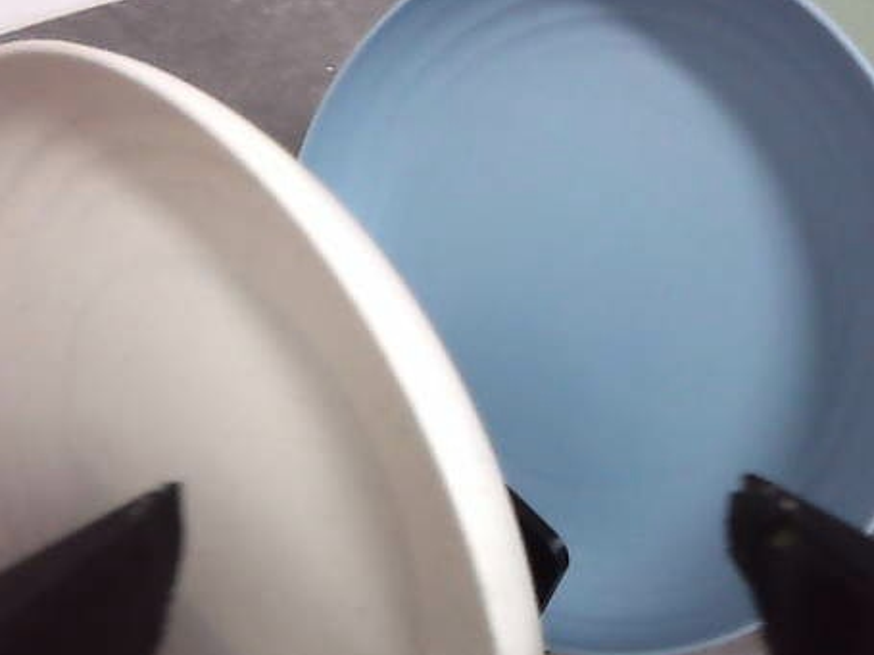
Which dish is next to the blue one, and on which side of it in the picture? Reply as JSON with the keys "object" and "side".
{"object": "whitish dish", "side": "left"}
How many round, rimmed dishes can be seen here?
There are two round, rimmed dishes.
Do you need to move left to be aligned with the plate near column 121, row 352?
Yes
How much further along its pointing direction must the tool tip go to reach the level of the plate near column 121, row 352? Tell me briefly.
Approx. 0.063 meters.
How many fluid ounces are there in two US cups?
Two US cups hold 16 US fluid ounces.
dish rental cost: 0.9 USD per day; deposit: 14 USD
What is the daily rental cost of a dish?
0.9 USD per day
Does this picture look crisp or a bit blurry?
It looks a bit blurry, with soft edges and little fine detail.
